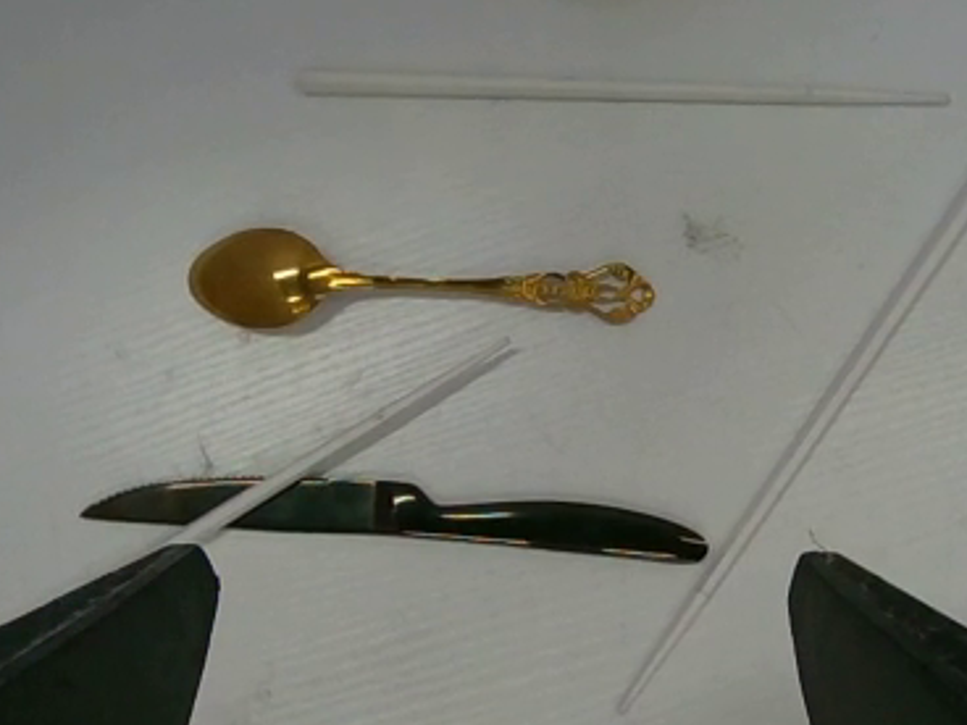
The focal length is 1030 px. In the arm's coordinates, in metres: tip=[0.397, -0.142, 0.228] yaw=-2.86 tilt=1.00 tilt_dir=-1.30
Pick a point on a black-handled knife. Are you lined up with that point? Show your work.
Black-handled knife: pixel (497, 521)
Where the gripper would land, going straight down: (513, 575)
Error right in the image ~ -0.006 m
Error up in the image ~ 0.018 m
Image right, in the arm's axes = (cos(yaw), sin(yaw)) = (cos(-2.86), sin(-2.86)) = (-0.961, -0.278)
Image up, in the arm's axes = (-sin(yaw), cos(yaw)) = (0.278, -0.961)
Move = error right * image right + error up * image up = -0.006 * (-0.961, -0.278) + 0.018 * (0.278, -0.961) = (0.011, -0.016) m
Target = tip + move = (0.397, -0.142) + (0.011, -0.016) = (0.408, -0.158) m
Length of the move = sqrt(0.011**2 + (-0.016)**2) = 0.019 m
Lined up (within 0.02 m)? 0.019 < 0.02, so yes
